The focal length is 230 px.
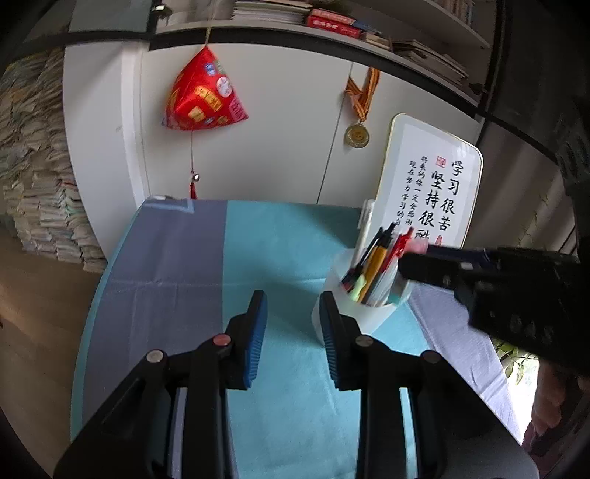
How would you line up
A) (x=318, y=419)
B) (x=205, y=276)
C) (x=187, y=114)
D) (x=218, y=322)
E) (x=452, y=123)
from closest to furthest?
(x=318, y=419), (x=218, y=322), (x=205, y=276), (x=187, y=114), (x=452, y=123)

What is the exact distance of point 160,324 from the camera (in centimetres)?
20.3

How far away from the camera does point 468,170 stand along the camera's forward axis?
28.9 centimetres

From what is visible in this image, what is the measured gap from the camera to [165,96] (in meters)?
0.39

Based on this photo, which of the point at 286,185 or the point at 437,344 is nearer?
the point at 437,344

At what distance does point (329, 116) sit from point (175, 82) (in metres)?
0.37

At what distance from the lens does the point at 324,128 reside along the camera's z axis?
1.707 feet

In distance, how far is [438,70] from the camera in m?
0.49

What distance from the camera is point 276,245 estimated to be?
33.1 cm

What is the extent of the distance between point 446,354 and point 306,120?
55.6cm

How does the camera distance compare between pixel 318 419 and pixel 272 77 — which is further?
pixel 272 77

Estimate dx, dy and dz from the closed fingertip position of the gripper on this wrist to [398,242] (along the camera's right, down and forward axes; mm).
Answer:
(93, -33, 62)

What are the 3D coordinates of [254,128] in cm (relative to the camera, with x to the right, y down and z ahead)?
(-10.3, -27.2, 49.6)

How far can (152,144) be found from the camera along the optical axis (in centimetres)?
46.8

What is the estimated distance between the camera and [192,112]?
12.70 inches

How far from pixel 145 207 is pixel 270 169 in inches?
13.41

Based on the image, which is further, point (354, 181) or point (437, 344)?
point (354, 181)

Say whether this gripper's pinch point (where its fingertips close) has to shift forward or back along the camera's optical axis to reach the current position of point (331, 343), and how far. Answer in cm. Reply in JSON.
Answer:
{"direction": "back", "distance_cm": 4.8}

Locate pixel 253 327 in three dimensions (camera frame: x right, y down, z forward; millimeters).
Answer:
(-18, 36, 88)

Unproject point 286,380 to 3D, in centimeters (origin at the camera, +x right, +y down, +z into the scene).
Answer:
(-1.0, 13.7, 19.1)

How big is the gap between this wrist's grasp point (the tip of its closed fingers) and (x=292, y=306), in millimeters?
136

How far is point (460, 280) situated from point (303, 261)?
9.66 inches

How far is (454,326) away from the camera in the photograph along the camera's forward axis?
0.27 meters

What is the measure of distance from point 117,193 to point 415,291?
73.4cm

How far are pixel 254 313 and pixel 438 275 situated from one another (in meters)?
0.10

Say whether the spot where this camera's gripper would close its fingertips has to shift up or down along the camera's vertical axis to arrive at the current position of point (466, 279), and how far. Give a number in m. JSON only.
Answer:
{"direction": "up", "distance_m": 0.018}

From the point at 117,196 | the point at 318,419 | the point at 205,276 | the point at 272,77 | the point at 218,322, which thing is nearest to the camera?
the point at 318,419
